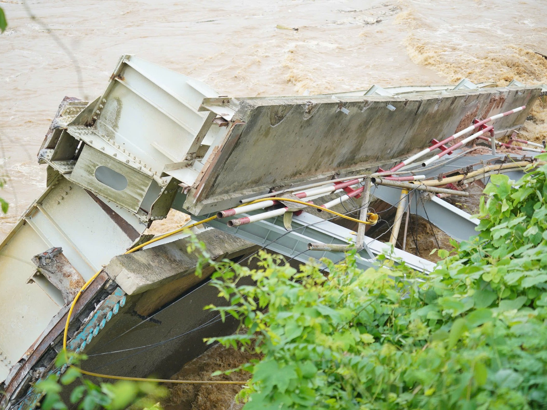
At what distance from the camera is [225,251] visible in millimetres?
5882

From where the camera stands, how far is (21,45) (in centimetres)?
1914

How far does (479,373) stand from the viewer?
5.62 feet

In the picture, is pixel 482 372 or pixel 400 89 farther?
pixel 400 89

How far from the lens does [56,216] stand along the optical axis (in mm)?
6149

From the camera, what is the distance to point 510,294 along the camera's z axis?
2.62 m

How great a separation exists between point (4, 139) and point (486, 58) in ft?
56.4

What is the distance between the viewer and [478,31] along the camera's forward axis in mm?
23124

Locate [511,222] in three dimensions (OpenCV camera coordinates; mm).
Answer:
(1576, 118, 3189)

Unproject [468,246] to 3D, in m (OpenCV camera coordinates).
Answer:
(1.40, 0.30, 3.46)

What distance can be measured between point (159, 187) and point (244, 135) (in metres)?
1.20

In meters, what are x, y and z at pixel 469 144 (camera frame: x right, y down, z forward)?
(3.93, -1.21, 9.65)

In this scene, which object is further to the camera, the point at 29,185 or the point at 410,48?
the point at 410,48

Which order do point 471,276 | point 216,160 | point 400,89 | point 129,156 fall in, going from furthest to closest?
point 400,89 > point 129,156 > point 216,160 > point 471,276

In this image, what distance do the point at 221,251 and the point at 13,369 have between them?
2.54 m

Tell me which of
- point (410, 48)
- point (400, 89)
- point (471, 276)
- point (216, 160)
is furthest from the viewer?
point (410, 48)

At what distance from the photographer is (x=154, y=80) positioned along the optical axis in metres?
5.35

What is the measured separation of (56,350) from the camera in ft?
15.7

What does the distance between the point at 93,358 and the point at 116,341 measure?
0.99 ft

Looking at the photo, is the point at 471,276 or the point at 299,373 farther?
the point at 471,276

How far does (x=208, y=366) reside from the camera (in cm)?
734

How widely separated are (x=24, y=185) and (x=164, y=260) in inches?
308

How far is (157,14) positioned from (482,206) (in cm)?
2392
